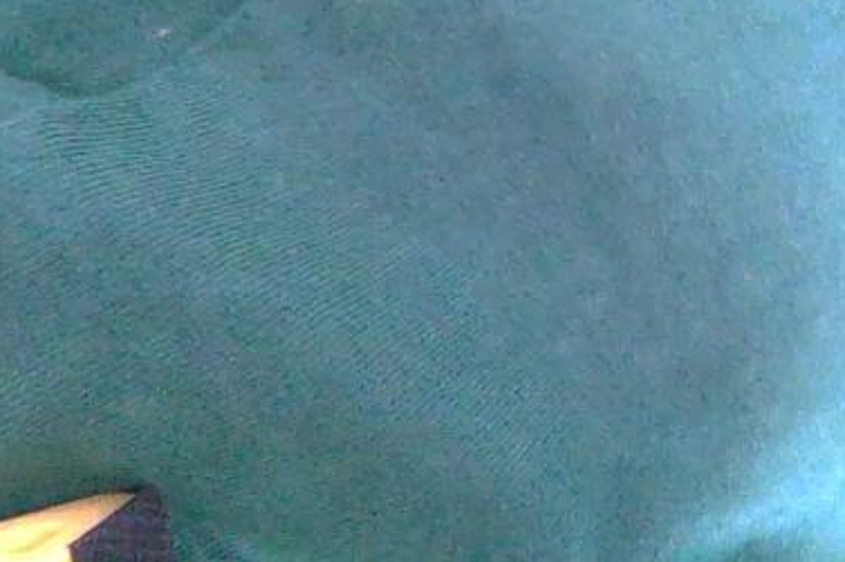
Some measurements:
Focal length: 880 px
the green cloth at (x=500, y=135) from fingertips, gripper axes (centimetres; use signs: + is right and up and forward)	[0, 3, 4]
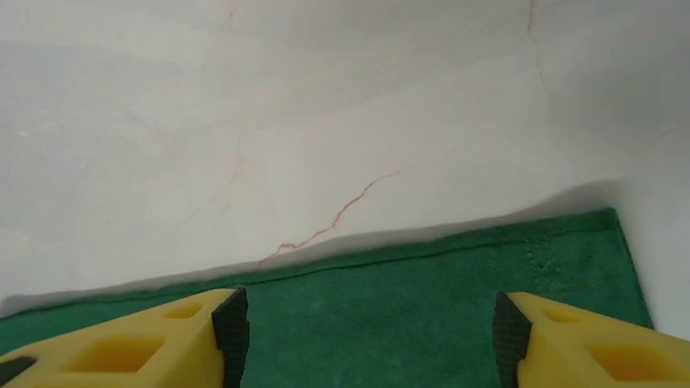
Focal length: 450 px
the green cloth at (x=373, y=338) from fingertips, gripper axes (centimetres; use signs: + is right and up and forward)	[0, -6, 4]
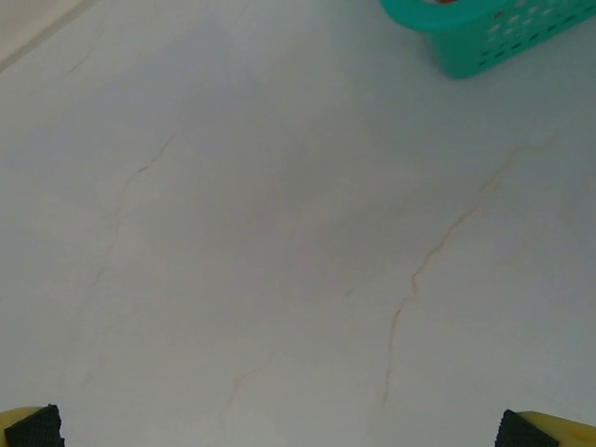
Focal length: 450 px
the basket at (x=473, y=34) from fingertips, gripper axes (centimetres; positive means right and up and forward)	[11, 8, 22]
